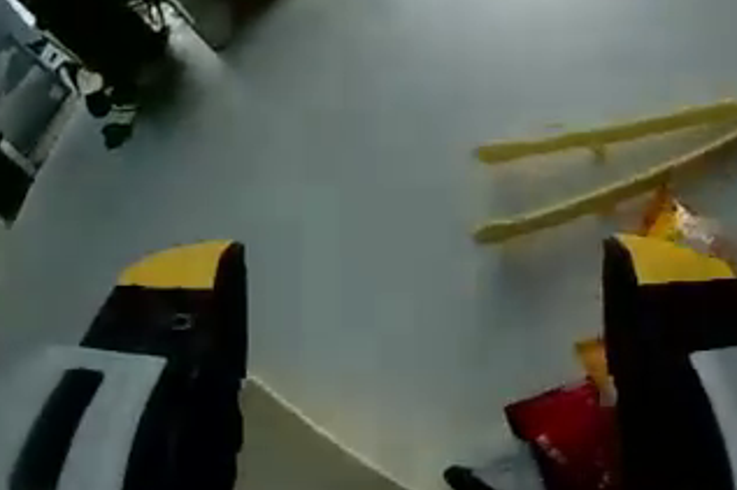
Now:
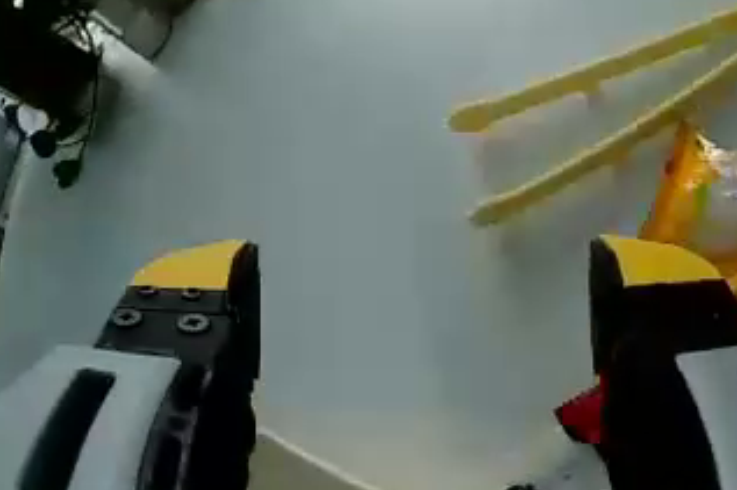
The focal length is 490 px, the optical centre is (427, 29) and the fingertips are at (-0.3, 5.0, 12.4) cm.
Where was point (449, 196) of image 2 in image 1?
[458, 215]
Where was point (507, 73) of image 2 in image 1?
[531, 121]
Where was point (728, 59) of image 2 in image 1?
[718, 140]
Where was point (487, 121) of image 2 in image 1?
[504, 159]
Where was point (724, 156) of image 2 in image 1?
[691, 220]
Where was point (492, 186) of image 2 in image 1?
[497, 213]
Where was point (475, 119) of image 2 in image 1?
[494, 155]
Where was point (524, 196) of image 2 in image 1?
[523, 225]
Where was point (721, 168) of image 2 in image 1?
[686, 230]
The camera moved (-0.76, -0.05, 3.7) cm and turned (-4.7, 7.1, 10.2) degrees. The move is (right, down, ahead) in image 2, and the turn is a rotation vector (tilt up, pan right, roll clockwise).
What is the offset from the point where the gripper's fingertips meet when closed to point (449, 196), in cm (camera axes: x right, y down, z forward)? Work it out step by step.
Same point in image 1: (458, 215)
Lens distortion: too large to triangulate
Estimated depth: about 20.8 cm
Right of the camera: about 1.0 cm
Down from the camera: about 7.4 cm
Offset = (right, down, depth) - fingertips = (1.0, 7.4, 20.8) - (-0.3, 5.0, 12.4) = (1.3, 2.4, 8.4) cm
Would the fingertips close on that exact spot? no
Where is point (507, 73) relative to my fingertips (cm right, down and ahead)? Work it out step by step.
Same point in image 1: (531, 121)
Lens distortion: too large to triangulate
Estimated depth: about 23.1 cm
Right of the camera = (x - centre x) * depth / focal length = (507 - 427) * 23.1 / 490 = 3.8 cm
Down from the camera = (y - centre y) * depth / focal length = (73 - 29) * 23.1 / 490 = 2.1 cm
Offset = (right, down, depth) - fingertips = (3.8, 2.1, 23.1) - (-0.3, 5.0, 12.4) = (4.1, -2.9, 10.7) cm
Would the fingertips close on that exact spot? no
